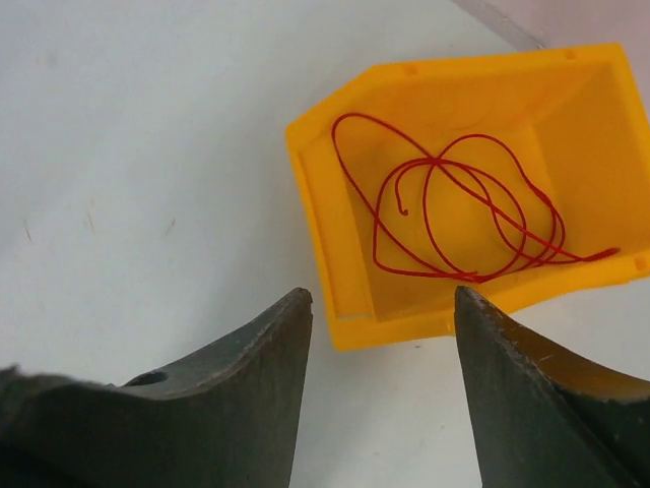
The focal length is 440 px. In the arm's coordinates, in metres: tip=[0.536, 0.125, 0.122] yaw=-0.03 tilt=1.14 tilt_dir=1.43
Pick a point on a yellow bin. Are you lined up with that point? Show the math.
Yellow bin: pixel (551, 101)
Where the gripper would land if lowered vertically: (351, 312)
Error right in the image: about 0.116 m
Error up in the image: about 0.128 m
Image right, in the arm's axes = (cos(yaw), sin(yaw)) = (cos(-0.03), sin(-0.03)) = (1.000, -0.030)
Image up, in the arm's axes = (-sin(yaw), cos(yaw)) = (0.030, 1.000)
Move = error right * image right + error up * image up = 0.116 * (1.000, -0.030) + 0.128 * (0.030, 1.000) = (0.120, 0.125) m
Target = tip + move = (0.536, 0.125) + (0.120, 0.125) = (0.656, 0.250) m
Length of the move = sqrt(0.120^2 + 0.125^2) = 0.173 m
Lined up (within 0.02 m)? 0.173 >= 0.02, so no
